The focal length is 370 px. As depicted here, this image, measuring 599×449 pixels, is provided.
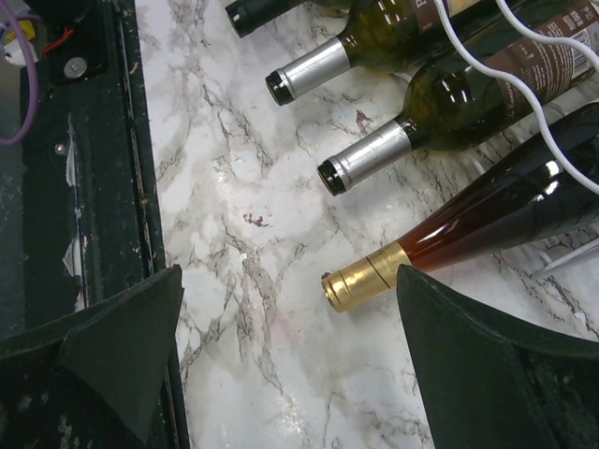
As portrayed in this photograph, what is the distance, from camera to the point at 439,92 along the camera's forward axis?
26.2 cm

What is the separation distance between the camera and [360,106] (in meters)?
0.34

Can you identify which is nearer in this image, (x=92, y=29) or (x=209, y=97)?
(x=209, y=97)

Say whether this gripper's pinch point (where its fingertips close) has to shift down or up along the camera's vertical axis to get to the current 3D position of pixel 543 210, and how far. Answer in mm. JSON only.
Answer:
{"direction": "up", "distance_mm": 30}

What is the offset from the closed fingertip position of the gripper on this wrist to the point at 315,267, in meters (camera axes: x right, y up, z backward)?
(0.017, -0.014, -0.160)

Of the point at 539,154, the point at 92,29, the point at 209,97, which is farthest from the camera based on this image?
the point at 92,29

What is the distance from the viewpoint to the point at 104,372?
91mm

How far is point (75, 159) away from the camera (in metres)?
0.39

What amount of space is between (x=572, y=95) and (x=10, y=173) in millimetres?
553

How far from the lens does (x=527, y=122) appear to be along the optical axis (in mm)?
310

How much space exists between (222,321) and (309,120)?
0.658 feet

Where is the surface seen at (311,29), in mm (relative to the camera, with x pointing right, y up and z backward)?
(9, 207, -381)

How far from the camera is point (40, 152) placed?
1.300 ft

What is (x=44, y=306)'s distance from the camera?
1.122ft

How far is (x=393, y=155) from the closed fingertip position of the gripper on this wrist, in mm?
161

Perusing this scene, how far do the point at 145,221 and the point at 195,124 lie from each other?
10.9cm

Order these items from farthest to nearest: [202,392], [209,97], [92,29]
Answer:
[92,29], [209,97], [202,392]

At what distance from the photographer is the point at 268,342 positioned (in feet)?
0.98

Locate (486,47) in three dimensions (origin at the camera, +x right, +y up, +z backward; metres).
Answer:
(0.127, 0.125, -0.252)

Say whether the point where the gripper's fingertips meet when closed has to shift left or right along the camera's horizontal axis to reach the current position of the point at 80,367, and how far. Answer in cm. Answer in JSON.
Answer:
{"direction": "left", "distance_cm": 4.4}

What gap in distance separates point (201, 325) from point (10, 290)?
0.672 feet

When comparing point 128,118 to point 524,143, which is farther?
point 128,118

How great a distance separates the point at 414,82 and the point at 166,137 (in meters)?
0.25

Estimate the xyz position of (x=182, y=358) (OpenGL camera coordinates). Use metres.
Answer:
(-0.102, -0.111, -0.308)

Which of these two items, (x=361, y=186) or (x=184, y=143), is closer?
(x=361, y=186)

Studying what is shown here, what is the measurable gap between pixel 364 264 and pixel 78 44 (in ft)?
1.40

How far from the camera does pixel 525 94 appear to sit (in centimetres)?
19.6
